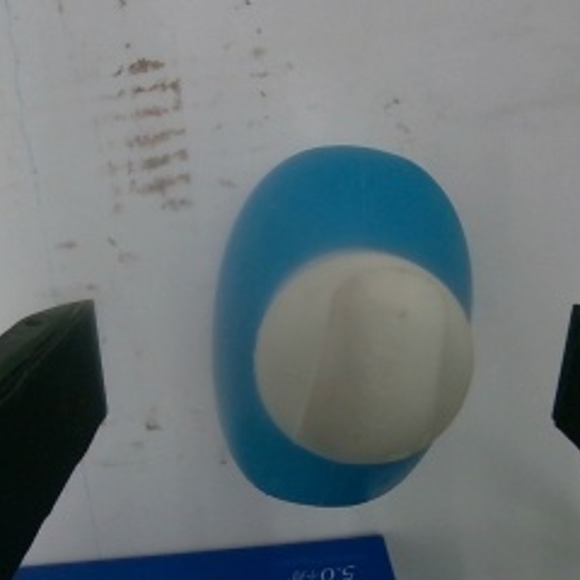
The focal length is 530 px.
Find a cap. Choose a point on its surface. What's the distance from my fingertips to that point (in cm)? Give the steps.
Where the fingertips would meet: at (320, 326), depth ≈ 11.4 cm
Cap: at (366, 363), depth ≈ 6.9 cm
Ahead = object depth - fingertip depth = 6.9 - 11.4 = -4.5 cm
Right of the fingertips ≈ 0.2 cm
Down from the fingertips ≈ 0.2 cm
Straight-line distance = √(ahead² + right² + down²) = √((-4.5)² + 0.2² + 0.2²) = 4.5 cm
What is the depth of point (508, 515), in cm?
28.6
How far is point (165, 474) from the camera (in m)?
0.28
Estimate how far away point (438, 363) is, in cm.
7.0
